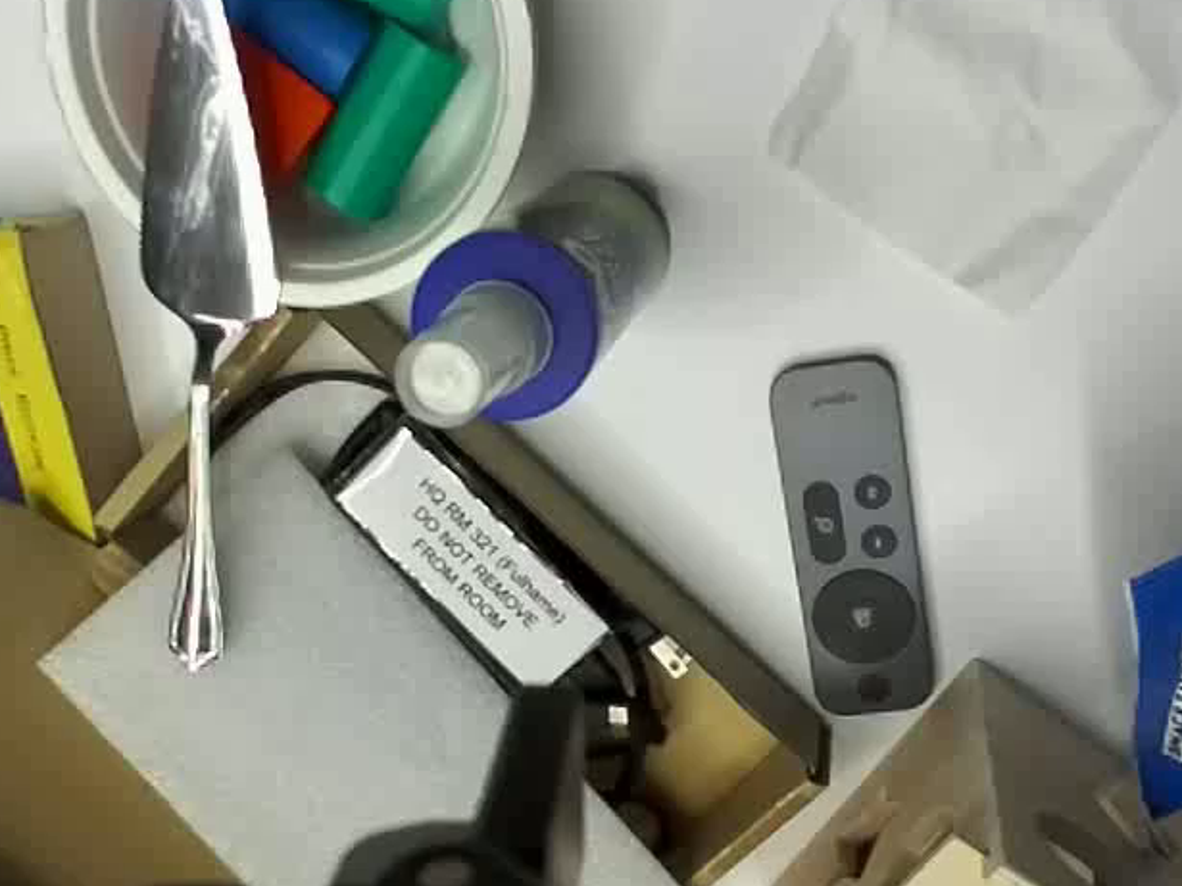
1. Which vertical edge of the frame is the closest one to the white bowl at [116, 20], right or left?
left
2. Which side of the bottle at [535, 289] needs a block so the remote can't slide sideways into it, left or right, from the camera's view?
right
3. The arm sets a ruler down so it separates the bottle at [535, 289] from the remote. Which side of the ruler is the remote on in the image, left or right?
right
